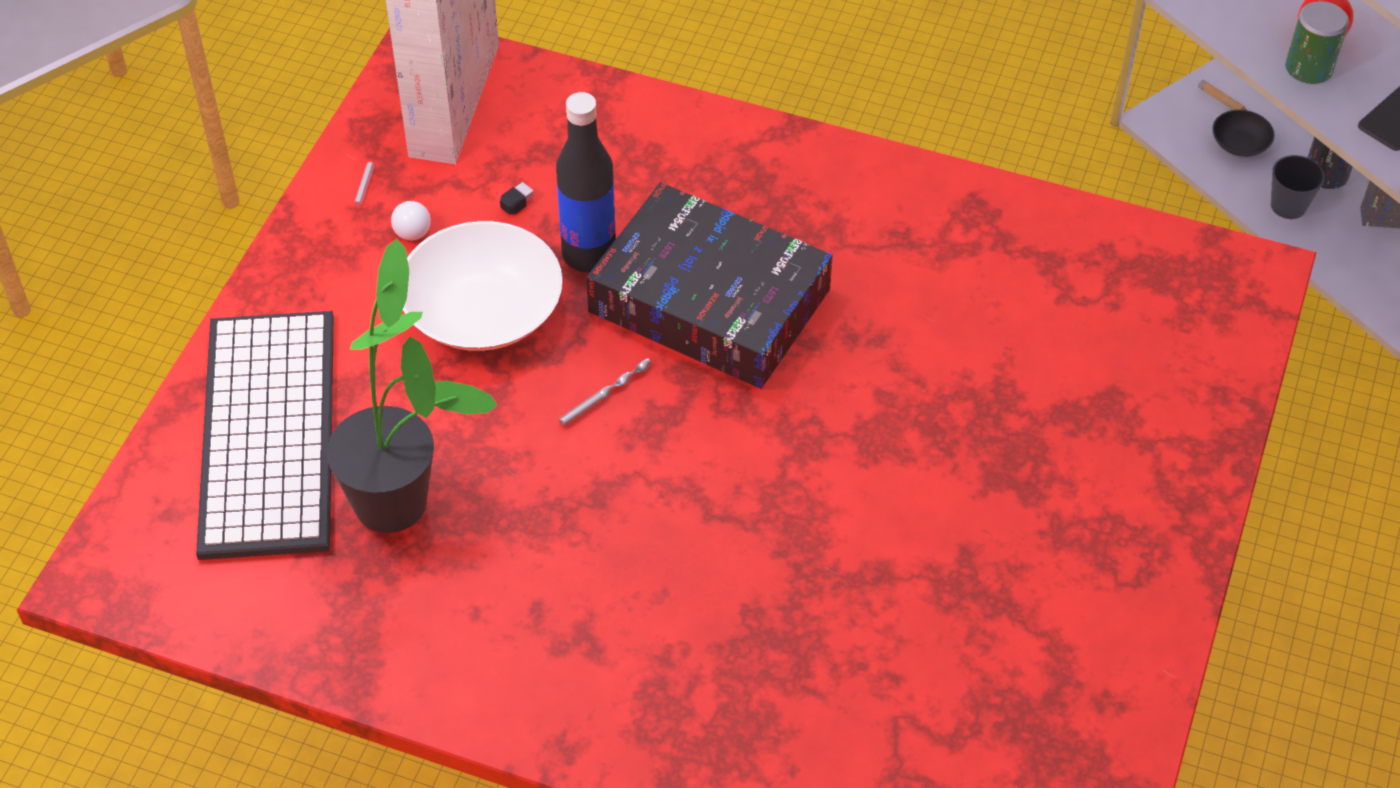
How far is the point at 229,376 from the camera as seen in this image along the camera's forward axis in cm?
237.1

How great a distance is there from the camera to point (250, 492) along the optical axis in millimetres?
2280

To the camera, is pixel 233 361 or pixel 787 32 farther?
pixel 787 32

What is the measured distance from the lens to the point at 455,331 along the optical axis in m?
2.42

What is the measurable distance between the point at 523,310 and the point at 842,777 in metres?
0.64

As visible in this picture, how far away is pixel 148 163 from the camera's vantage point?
3791 millimetres

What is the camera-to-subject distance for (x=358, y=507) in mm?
2233

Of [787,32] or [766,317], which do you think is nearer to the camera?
[766,317]

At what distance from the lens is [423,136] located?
254.6 centimetres

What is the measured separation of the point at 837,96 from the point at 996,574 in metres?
1.78

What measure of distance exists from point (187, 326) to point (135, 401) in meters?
0.16

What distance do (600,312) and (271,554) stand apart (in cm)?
44.1

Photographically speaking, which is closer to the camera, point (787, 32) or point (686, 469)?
point (686, 469)

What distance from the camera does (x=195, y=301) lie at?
3.61 metres

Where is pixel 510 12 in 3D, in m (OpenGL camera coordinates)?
(-0.334, 0.673, -4.012)

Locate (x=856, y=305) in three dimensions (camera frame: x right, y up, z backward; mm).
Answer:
(169, 95, -2450)

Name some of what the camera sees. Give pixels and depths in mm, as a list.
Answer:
- bowl (482, 285): 2460 mm
- bottle (584, 188): 2370 mm

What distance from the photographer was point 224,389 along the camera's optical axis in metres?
2.36
